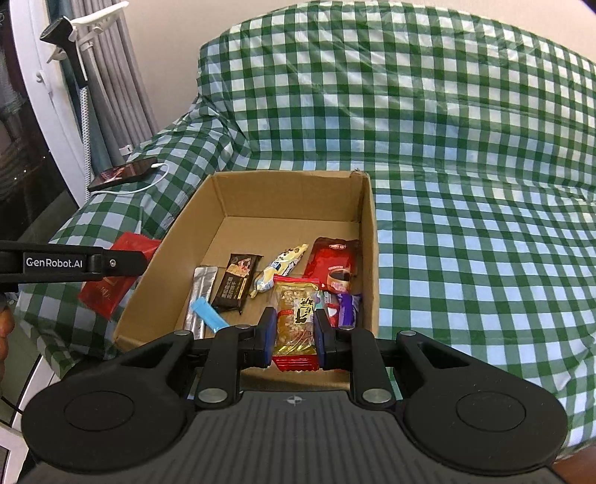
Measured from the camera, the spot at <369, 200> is 39.0 centimetres away.
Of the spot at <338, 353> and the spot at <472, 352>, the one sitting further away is the spot at <472, 352>.
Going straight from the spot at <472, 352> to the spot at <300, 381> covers 27.0 centimetres.
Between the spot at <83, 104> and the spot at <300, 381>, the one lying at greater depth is the spot at <83, 104>.
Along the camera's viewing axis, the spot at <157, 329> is 33.3 centimetres out.
